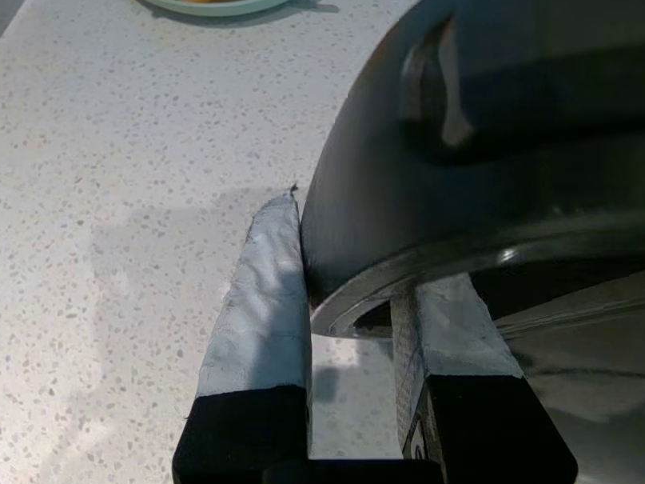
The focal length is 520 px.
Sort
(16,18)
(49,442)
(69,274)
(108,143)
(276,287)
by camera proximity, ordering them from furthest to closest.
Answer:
(16,18) > (108,143) > (69,274) > (49,442) > (276,287)

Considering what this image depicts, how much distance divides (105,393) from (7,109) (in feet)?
0.686

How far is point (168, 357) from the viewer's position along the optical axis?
282mm

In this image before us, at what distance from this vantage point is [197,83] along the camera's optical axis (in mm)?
350

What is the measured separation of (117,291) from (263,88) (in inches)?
6.46

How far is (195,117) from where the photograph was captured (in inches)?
13.37

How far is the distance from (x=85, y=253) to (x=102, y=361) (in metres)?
0.067

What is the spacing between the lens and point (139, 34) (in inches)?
14.35

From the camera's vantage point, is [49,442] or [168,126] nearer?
[49,442]

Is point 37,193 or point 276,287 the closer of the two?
point 276,287

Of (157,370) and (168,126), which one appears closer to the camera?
(157,370)

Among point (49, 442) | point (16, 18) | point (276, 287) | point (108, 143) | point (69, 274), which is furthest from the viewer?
point (16, 18)

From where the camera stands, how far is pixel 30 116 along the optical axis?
13.29 inches

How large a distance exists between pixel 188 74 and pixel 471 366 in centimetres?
32.1

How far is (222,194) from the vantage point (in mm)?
319

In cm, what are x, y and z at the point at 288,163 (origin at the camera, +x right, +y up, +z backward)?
(-2.2, 5.0, -32.8)

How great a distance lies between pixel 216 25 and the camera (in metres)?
0.369

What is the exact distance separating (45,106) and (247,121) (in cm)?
13.9

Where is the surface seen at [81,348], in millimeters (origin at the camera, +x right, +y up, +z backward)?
(-136, -60, -283)

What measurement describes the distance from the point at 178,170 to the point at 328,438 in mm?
185

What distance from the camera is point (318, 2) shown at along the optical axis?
377mm

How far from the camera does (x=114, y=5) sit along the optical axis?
0.374 m

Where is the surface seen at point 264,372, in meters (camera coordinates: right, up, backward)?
(-0.010, -0.021, -0.085)
